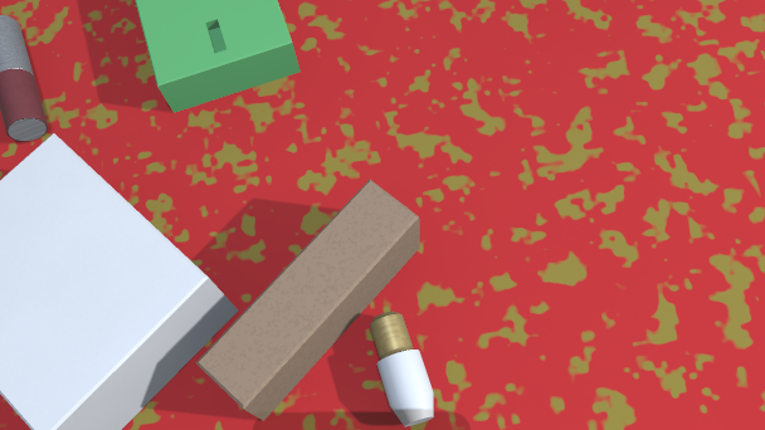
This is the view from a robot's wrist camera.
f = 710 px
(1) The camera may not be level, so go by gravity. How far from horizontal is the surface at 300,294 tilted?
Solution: 0 deg
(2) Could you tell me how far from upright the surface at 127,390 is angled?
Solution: 0 deg
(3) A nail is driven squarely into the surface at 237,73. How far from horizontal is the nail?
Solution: 0 deg
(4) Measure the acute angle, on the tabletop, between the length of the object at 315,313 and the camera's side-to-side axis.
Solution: 49 deg
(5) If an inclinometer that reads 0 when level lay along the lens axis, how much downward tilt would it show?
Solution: 67 deg
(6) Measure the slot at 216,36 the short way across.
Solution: 0.5 cm
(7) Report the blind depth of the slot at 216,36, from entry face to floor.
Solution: 0.4 cm
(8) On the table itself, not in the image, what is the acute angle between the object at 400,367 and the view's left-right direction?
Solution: 73 deg
